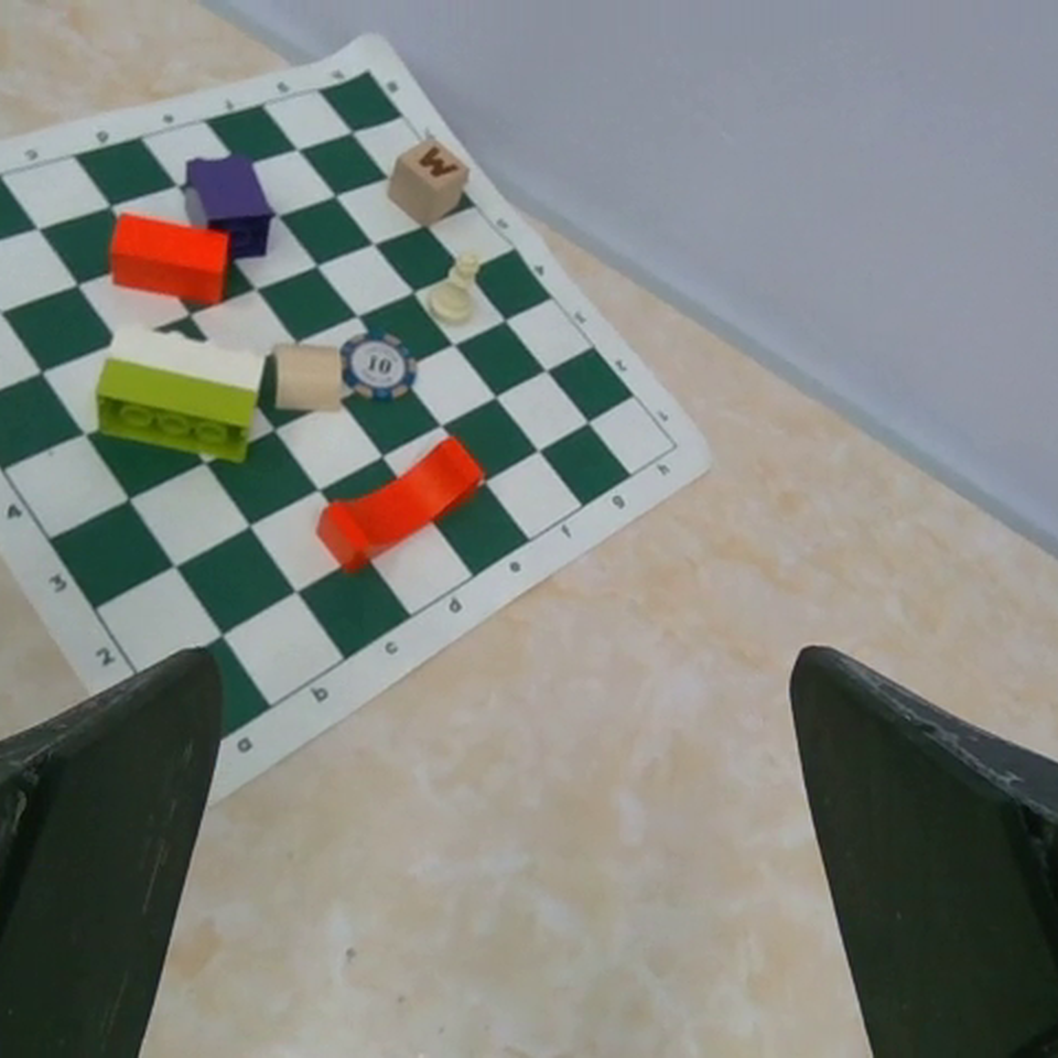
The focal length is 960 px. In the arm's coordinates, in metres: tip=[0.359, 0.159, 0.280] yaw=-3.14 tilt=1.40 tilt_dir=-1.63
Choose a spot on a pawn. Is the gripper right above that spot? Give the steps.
Pawn: pixel (450, 298)
Spot straight below the gripper: (292, 914)
Error right in the picture ≈ 0.042 m
Error up in the picture ≈ 0.307 m
Picture right, in the arm's axes = (cos(yaw), sin(yaw)) = (cos(-3.14), sin(-3.14)) = (-1.000, -0.002)
Picture up, in the arm's axes = (-sin(yaw), cos(yaw)) = (0.002, -1.000)
Move = error right × picture right + error up × picture up = 0.042 × (-1.000, -0.002) + 0.307 × (0.002, -1.000) = (-0.041, -0.307) m
New position = tip + move = (0.359, 0.159) + (-0.041, -0.307) = (0.318, -0.148) m
Distance to move = √((-0.041)² + (-0.307)²) = 0.310 m
Lined up (within 0.02 m)? 0.310 ≥ 0.02, so no
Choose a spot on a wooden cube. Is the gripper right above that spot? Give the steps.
Wooden cube: pixel (430, 175)
Spot straight below the gripper: (292, 914)
Error right in the picture ≈ 0.023 m
Error up in the picture ≈ 0.372 m
Picture right, in the arm's axes = (cos(yaw), sin(yaw)) = (cos(-3.14), sin(-3.14)) = (-1.000, -0.002)
Picture up, in the arm's axes = (-sin(yaw), cos(yaw)) = (0.002, -1.000)
Move = error right × picture right + error up × picture up = 0.023 × (-1.000, -0.002) + 0.372 × (0.002, -1.000) = (-0.022, -0.372) m
New position = tip + move = (0.359, 0.159) + (-0.022, -0.372) = (0.337, -0.213) m
Distance to move = √((-0.022)² + (-0.372)²) = 0.373 m
Lined up (within 0.02 m)? 0.373 ≥ 0.02, so no
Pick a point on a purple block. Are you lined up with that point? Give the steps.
Purple block: pixel (230, 208)
Spot straight below the gripper: (292, 914)
Error right in the picture ≈ -0.074 m
Error up in the picture ≈ 0.311 m
Picture right, in the arm's axes = (cos(yaw), sin(yaw)) = (cos(-3.14), sin(-3.14)) = (-1.000, -0.002)
Picture up, in the arm's axes = (-sin(yaw), cos(yaw)) = (0.002, -1.000)
Move = error right × picture right + error up × picture up = -0.074 × (-1.000, -0.002) + 0.311 × (0.002, -1.000) = (0.075, -0.311) m
New position = tip + move = (0.359, 0.159) + (0.075, -0.311) = (0.434, -0.152) m
Distance to move = √(0.075² + (-0.311)²) = 0.320 m
Lined up (within 0.02 m)? 0.320 ≥ 0.02, so no
